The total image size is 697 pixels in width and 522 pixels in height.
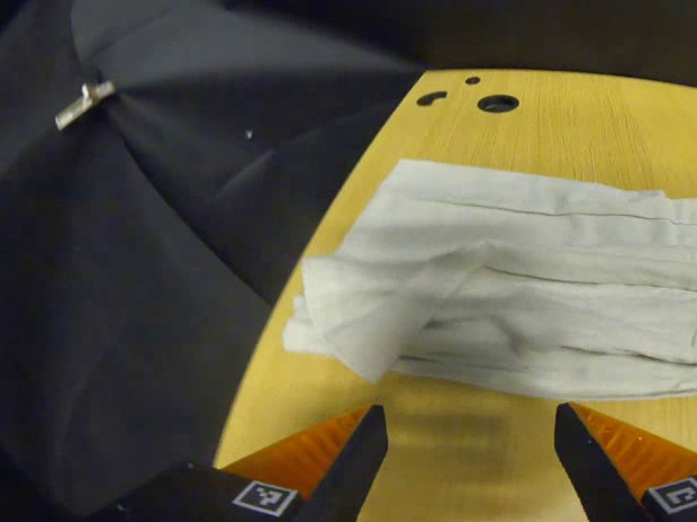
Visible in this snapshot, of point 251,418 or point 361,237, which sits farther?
point 361,237

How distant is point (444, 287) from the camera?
0.795 ft

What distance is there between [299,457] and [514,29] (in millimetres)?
582

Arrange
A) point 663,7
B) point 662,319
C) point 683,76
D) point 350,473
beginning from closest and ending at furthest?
point 350,473 → point 662,319 → point 663,7 → point 683,76

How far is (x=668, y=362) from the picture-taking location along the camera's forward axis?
14.6 centimetres

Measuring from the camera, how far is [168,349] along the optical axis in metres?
0.520

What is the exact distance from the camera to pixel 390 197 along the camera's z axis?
32.7 centimetres

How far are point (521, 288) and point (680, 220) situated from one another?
15.7 centimetres

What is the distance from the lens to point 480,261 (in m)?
0.246

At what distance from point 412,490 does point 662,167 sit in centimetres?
38.0

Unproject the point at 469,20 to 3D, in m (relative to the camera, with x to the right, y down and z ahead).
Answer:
(0.139, -0.398, 0.398)

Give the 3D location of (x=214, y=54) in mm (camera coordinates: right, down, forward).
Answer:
(-241, -343, 452)

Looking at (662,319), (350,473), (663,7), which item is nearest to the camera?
(350,473)

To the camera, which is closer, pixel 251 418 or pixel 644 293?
pixel 644 293

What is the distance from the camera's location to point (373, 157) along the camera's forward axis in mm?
388

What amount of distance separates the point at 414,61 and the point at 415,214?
38.7 centimetres

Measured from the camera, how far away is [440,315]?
0.229 metres

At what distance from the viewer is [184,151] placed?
1.704ft

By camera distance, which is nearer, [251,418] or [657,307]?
[657,307]

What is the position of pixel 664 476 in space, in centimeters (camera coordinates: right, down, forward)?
(7.8, 7.3, 5.4)

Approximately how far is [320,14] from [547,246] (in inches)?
20.54

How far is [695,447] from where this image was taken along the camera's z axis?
0.355 feet

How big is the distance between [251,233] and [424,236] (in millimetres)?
398
